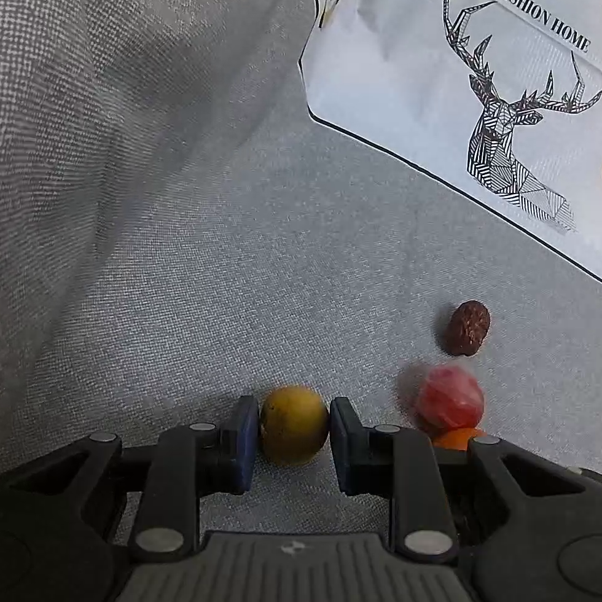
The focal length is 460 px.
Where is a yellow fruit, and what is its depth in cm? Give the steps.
Position in the image: (295, 414)
Edges: (293, 386), (293, 465)
Apparent size = 465 − 386 = 79 px
Actual size ≈ 2.6 cm
Depth = focal length × actual size ÷ apparent size = 460 × 2.6 ÷ 79 = 15.1 cm
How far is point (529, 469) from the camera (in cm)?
8.2
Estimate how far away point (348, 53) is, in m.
0.360
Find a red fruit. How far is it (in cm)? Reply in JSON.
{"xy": [451, 397], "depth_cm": 18.7}
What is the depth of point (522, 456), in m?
0.086
